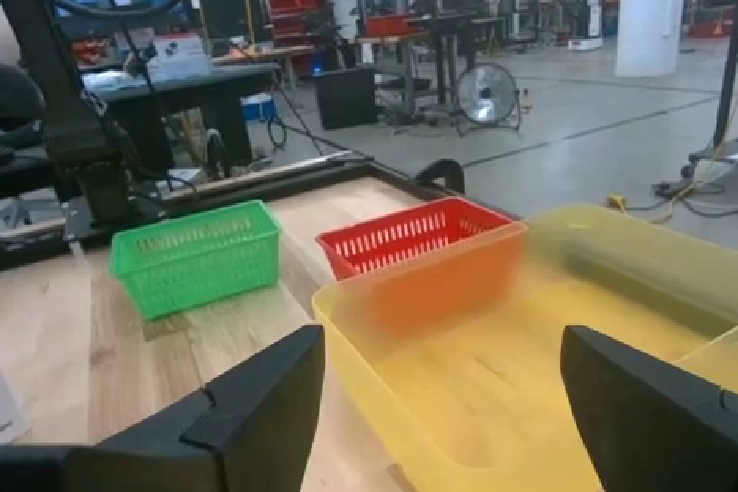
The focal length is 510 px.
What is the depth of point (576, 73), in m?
5.151
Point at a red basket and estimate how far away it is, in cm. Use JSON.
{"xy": [388, 238], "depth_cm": 48.5}
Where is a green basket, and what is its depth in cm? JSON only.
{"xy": [196, 259], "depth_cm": 46.2}
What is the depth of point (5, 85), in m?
0.254
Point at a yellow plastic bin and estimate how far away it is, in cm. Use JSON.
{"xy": [451, 383], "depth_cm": 34.6}
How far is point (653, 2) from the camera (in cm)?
451.1
